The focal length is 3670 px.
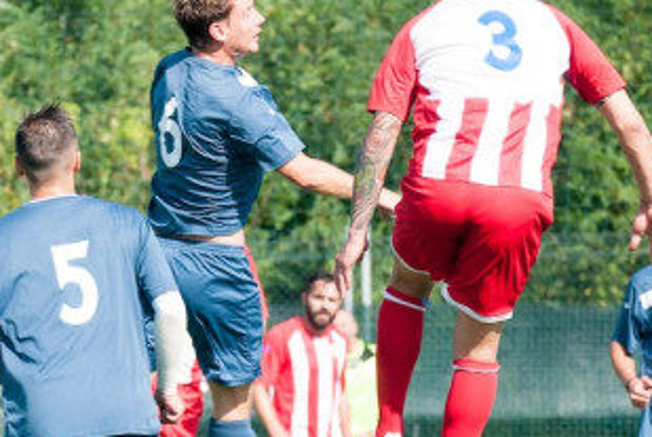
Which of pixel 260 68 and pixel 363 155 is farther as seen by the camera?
pixel 260 68

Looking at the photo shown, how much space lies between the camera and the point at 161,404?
43.9ft

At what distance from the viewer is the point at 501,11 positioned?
1396 cm

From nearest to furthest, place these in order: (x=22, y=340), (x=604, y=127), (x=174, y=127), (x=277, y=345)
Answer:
1. (x=22, y=340)
2. (x=174, y=127)
3. (x=277, y=345)
4. (x=604, y=127)

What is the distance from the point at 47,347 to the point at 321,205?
62.0 feet

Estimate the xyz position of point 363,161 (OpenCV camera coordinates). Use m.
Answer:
(0.14, -0.22, 13.90)

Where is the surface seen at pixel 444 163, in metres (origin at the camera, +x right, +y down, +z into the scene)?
(0.44, -0.21, 13.80)

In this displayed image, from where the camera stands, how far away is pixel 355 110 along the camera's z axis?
31256 millimetres

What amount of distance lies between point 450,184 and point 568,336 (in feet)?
50.3

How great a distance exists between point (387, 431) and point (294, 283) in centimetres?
1548

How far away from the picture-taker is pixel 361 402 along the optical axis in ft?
89.4

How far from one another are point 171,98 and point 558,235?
45.9ft

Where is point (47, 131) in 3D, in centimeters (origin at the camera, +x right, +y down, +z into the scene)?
(-99, -31, 1297)

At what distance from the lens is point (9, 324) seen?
505 inches

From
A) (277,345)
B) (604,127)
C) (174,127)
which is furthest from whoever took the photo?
(604,127)

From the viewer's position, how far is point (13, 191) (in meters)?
30.9

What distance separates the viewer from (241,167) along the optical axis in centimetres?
1549

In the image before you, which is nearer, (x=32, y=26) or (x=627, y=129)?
(x=627, y=129)

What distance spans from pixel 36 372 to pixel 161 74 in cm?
310

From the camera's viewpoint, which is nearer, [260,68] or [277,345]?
[277,345]

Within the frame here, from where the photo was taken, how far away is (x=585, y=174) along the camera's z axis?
3082 cm

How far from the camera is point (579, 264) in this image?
29367 mm

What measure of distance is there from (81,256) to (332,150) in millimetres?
18445
